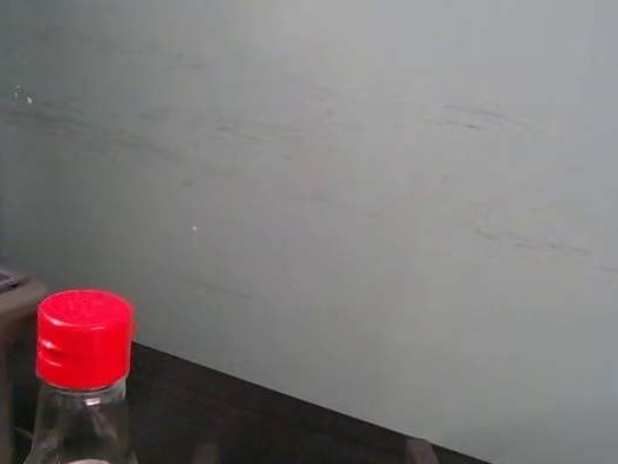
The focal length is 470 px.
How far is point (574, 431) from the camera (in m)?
0.668
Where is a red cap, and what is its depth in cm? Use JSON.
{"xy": [85, 326], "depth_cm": 14.0}
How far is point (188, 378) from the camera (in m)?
0.430
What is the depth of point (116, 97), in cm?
71.9
